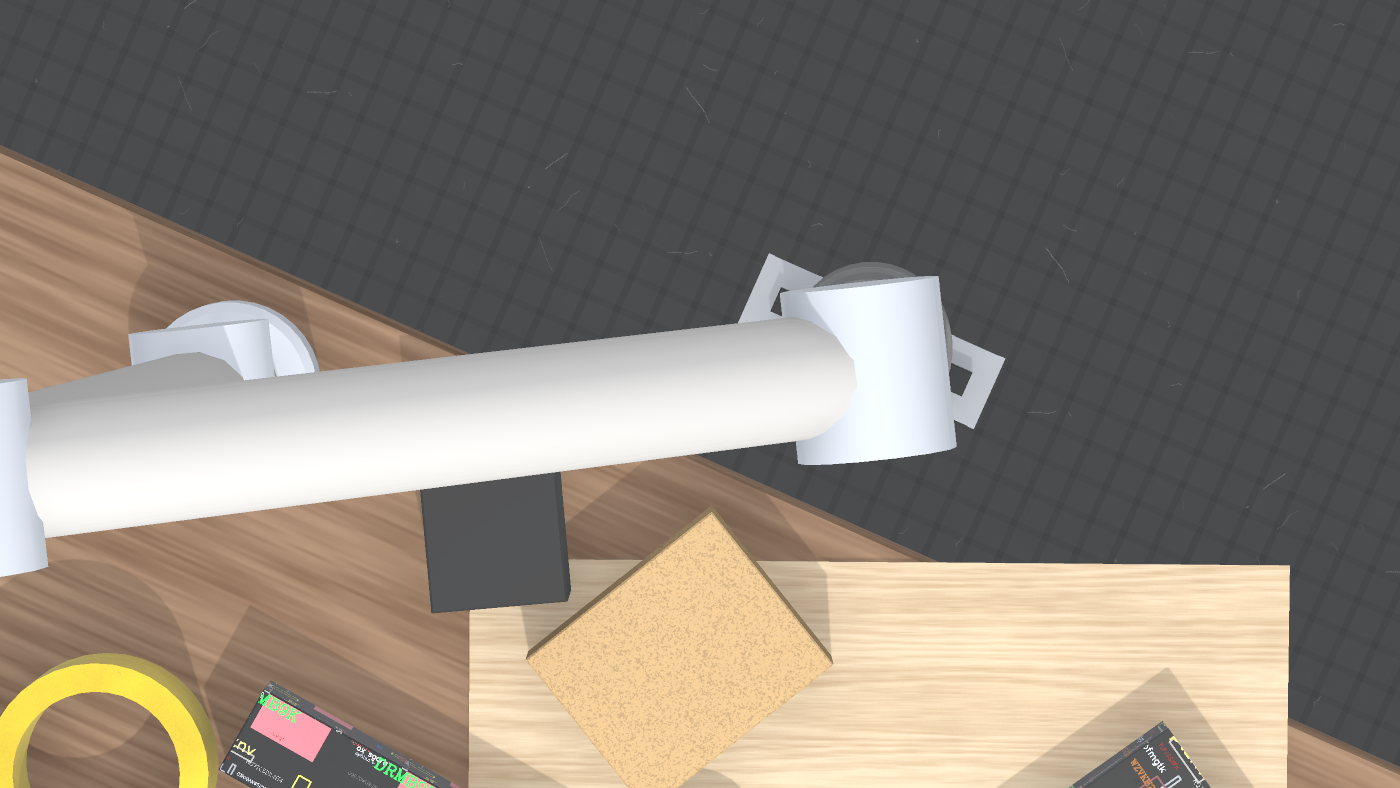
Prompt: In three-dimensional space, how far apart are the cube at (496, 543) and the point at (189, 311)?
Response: They're about 0.18 m apart.

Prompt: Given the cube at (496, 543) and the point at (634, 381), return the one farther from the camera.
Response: The cube at (496, 543) is the farther one.

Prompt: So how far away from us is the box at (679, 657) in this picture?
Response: 2.39 m or so.

